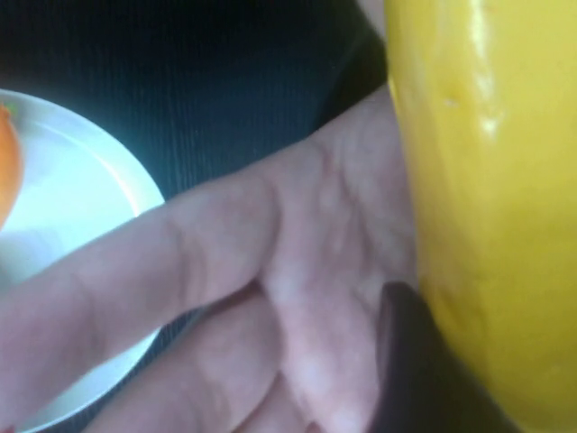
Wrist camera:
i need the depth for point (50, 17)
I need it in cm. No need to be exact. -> The camera is 27 centimetres from point (50, 17).
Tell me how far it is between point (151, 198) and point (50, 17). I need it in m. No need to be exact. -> ~0.10 metres
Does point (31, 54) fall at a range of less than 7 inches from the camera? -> No
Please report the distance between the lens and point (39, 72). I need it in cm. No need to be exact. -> I'd estimate 27 centimetres.
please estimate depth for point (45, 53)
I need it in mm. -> 273 millimetres, roughly.
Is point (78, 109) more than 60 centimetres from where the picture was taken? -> No
